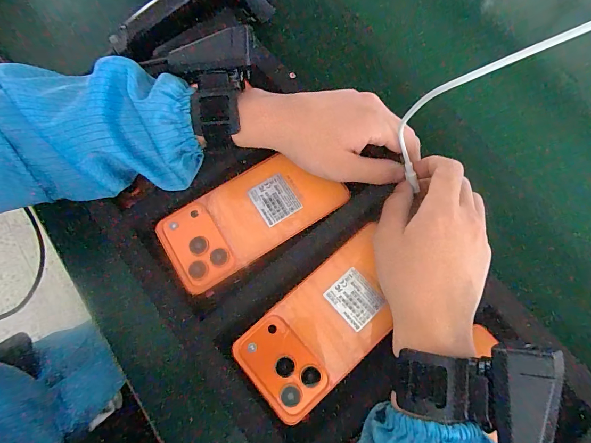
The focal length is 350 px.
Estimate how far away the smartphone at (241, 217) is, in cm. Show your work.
Edges: (182, 284), (343, 184)
Real size across the line of sight ≈ 16.7 cm
Apparent size = sqrt((343 - 182)^2 + (284 - 184)^2) = 190 px
Depth = focal length * real size / apparent size = 350 * 16.7 / 190 = 30.8 cm
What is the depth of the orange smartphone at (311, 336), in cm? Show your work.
Edges: (232, 356), (375, 225)
Real size across the line of sight ≈ 15.5 cm
Apparent size = sqrt((375 - 232)^2 + (356 - 225)^2) = 194 px
Depth = focal length * real size / apparent size = 350 * 15.5 / 194 = 28.0 cm
